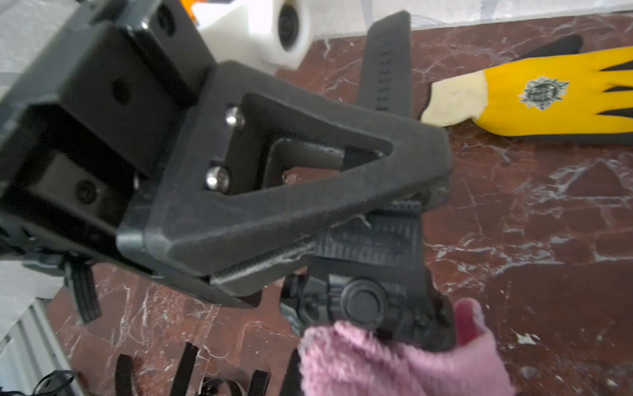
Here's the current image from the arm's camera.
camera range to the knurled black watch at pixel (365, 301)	7.2 centimeters.
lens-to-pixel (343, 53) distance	55.5 centimeters.
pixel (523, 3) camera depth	42.7 centimeters.
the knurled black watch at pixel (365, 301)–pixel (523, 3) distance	54.1 centimeters.
